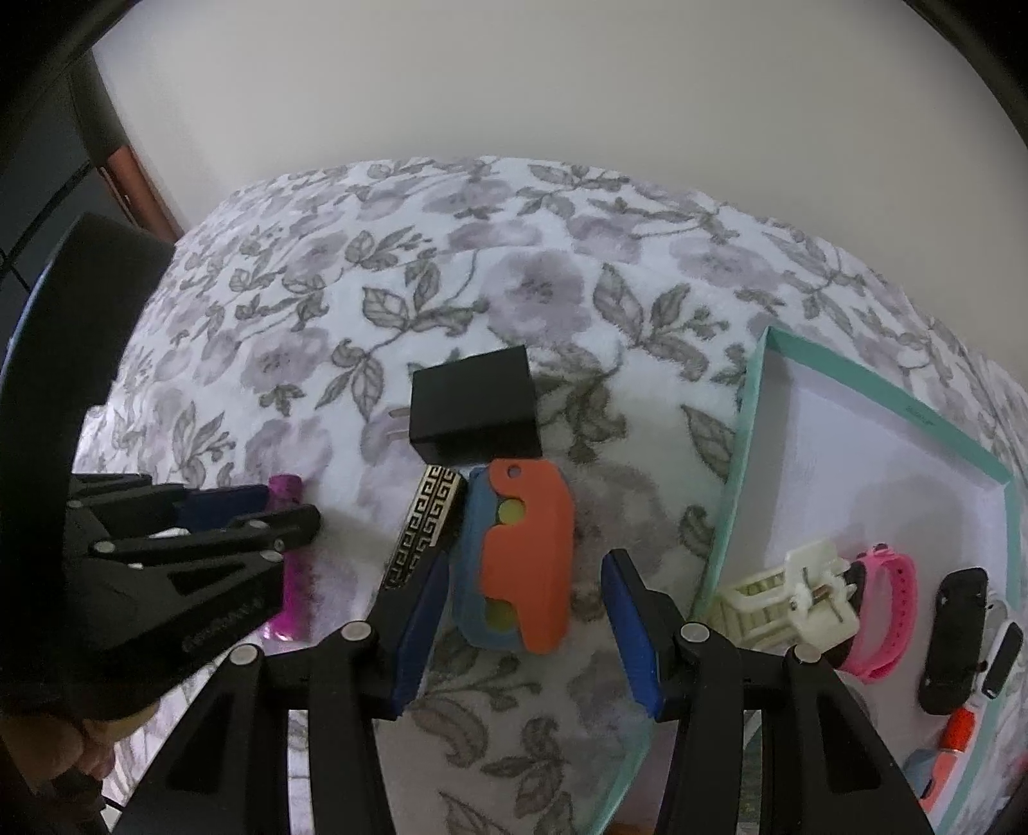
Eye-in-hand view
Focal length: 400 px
The orange-and-blue toy located at (x=515, y=546) is approximately four centimetres in width.
The estimated depth of the orange-and-blue toy located at (x=515, y=546) from the camera is thirteen centimetres.
The direct distance between the orange-and-blue toy located at (x=515, y=546) and the black adapter located at (x=473, y=410) works out to five centimetres.
